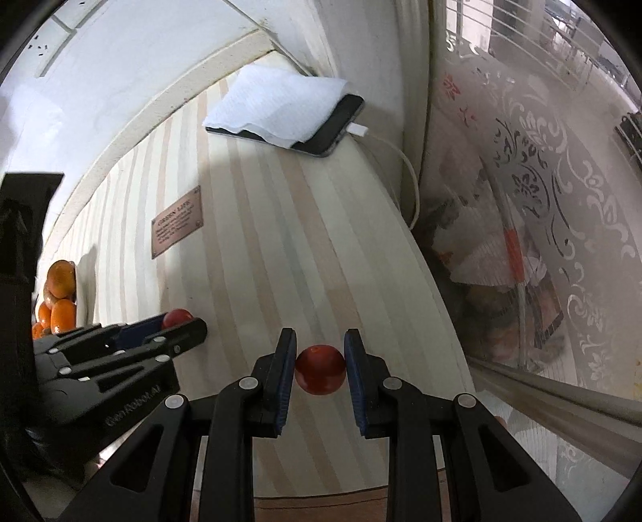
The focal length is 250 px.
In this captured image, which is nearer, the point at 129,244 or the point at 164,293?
the point at 164,293

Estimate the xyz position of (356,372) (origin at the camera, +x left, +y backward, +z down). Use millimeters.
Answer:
(-14, -85, 36)

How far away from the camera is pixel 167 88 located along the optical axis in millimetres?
239

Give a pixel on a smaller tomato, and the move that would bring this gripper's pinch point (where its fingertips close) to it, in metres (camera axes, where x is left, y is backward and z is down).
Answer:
(320,369), offset (0.000, 0.018, 0.009)

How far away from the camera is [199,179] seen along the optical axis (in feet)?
0.698

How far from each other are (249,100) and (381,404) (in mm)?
264

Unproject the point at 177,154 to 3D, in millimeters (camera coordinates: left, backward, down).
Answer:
(170, -238, -142)

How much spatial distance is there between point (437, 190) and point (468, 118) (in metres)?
0.163

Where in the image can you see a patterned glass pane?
(542,201)

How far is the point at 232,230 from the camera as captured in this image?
18.6 centimetres

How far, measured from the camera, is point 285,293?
16.2cm

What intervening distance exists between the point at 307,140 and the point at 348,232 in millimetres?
83

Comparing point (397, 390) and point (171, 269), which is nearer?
point (397, 390)

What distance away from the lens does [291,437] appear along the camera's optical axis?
0.139 meters

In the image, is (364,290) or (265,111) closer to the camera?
(364,290)

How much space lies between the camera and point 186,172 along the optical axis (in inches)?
8.76

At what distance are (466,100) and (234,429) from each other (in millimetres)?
321

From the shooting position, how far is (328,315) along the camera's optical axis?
152 mm

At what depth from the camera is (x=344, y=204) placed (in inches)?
6.51
